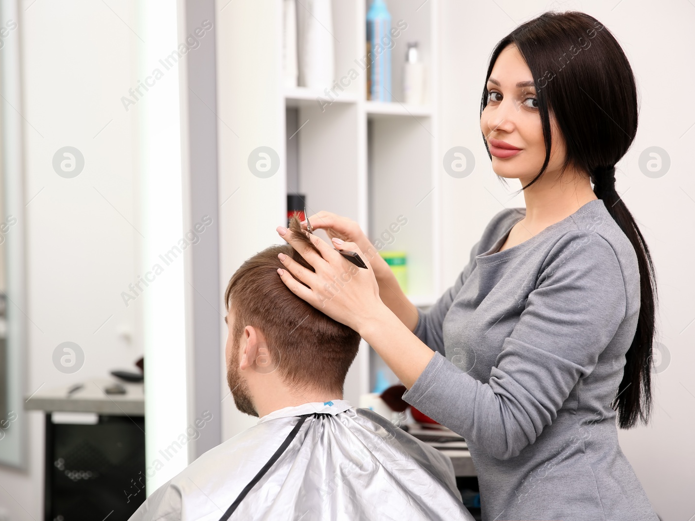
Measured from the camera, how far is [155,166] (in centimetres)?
183

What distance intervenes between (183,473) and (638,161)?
1.40m

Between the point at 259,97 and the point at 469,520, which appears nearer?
the point at 469,520

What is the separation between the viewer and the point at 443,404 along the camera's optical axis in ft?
3.36

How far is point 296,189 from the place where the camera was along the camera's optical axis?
2.29 metres

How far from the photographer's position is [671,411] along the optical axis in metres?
1.68

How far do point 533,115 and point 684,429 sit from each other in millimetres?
1057

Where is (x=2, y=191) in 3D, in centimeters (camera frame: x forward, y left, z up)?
(146, 79, 16)

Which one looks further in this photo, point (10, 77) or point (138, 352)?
point (138, 352)

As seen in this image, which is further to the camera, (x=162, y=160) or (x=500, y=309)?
(x=162, y=160)

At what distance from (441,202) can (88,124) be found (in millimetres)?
1242

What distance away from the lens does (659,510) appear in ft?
5.63

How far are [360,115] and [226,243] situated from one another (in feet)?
1.99

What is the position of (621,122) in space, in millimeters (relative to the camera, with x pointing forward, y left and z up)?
(1094, -480, 241)

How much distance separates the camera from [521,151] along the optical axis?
1139 mm

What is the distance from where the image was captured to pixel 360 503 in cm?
112

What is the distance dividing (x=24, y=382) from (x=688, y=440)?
66.6 inches

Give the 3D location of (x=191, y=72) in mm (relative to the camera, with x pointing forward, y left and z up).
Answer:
(1966, 484, 585)

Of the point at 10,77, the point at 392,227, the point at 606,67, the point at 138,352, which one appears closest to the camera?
the point at 606,67

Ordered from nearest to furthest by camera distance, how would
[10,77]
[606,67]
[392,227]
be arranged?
[606,67] → [10,77] → [392,227]

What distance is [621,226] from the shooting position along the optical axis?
3.94 ft

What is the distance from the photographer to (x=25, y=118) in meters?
1.50

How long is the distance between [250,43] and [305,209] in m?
0.55
